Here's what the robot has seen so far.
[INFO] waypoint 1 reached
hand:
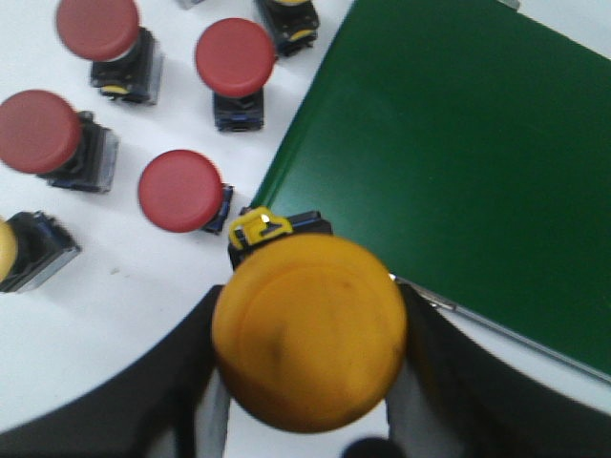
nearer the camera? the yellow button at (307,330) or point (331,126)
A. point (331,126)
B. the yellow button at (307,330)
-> B
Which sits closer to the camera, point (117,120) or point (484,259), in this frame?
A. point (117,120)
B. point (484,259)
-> B
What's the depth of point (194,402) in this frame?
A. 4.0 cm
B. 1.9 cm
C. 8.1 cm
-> C
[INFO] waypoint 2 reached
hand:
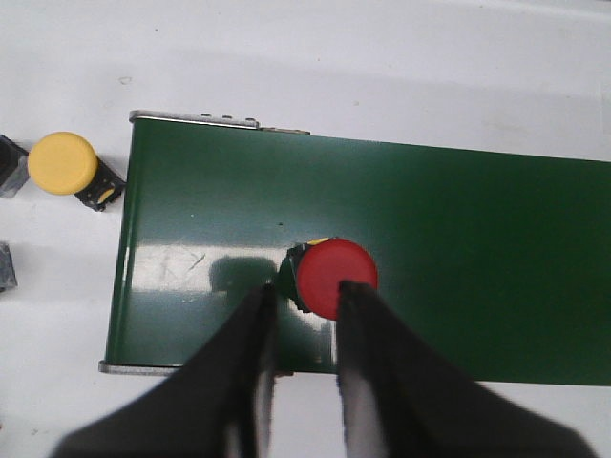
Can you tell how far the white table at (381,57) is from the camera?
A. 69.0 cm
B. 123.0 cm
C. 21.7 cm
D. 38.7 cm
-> D
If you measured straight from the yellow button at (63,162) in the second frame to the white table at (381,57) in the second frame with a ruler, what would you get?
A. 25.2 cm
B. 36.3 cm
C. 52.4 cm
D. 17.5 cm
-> A
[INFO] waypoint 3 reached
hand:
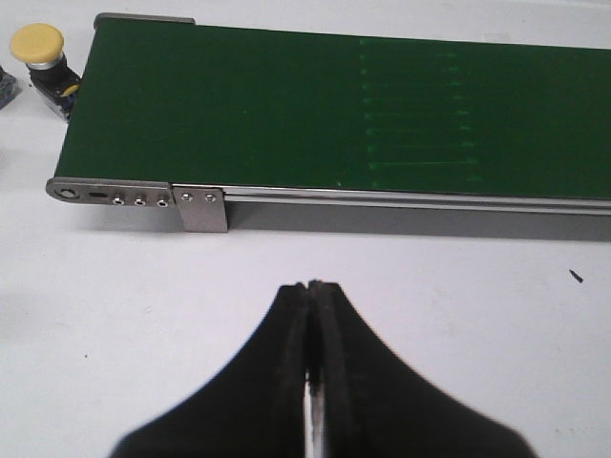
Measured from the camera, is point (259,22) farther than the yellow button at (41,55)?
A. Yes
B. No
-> A
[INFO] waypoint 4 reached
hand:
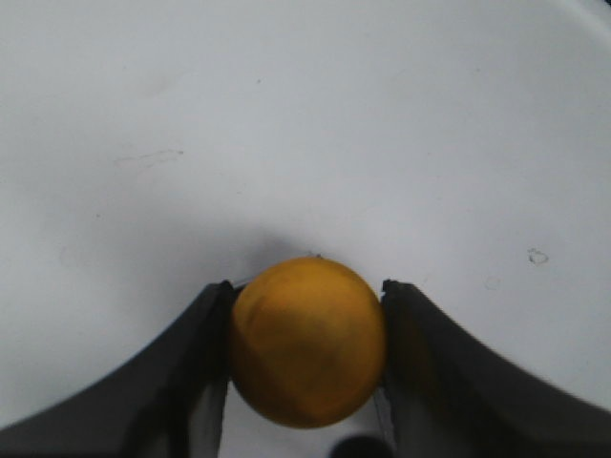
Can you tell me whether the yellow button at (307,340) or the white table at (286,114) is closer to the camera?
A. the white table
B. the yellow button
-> B
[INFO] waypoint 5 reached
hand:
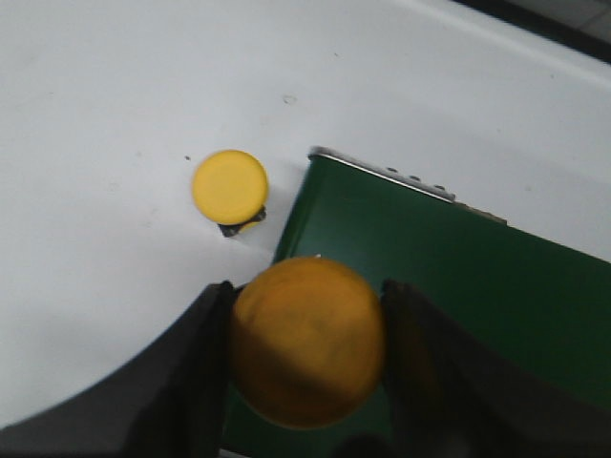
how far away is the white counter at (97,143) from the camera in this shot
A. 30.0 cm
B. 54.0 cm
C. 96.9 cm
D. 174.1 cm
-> A
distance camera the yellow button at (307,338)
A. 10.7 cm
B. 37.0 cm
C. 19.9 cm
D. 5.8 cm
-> A
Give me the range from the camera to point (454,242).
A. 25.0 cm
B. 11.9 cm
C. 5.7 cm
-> A
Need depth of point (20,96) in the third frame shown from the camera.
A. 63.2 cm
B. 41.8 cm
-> B
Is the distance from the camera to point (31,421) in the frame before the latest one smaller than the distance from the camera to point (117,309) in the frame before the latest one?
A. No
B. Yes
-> B
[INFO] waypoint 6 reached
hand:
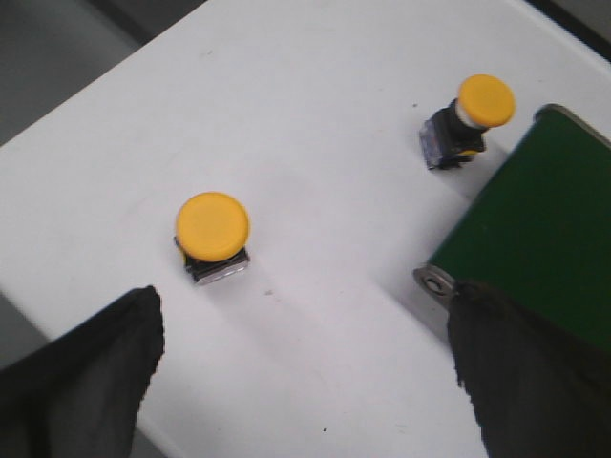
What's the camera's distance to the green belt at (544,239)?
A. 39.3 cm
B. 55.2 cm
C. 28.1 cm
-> C
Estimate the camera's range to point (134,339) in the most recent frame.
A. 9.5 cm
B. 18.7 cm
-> A
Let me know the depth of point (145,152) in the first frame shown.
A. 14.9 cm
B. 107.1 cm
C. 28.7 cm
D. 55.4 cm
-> C
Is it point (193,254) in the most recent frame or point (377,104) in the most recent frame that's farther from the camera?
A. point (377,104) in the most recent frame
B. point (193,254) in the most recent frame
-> A
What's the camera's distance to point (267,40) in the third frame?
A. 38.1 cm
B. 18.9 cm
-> A
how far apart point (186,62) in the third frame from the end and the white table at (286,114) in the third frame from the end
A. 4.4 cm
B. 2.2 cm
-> A
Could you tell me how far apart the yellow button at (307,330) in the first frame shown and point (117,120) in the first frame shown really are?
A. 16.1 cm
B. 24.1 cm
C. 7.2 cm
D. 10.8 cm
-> B
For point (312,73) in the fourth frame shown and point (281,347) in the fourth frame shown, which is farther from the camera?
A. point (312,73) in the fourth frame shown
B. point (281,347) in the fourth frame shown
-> A
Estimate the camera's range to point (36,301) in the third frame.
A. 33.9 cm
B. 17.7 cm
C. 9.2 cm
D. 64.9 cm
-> A
